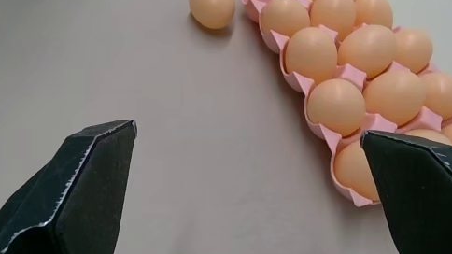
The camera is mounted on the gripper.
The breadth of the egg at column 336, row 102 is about 1.5 inches.
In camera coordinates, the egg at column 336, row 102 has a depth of 9.5 inches.
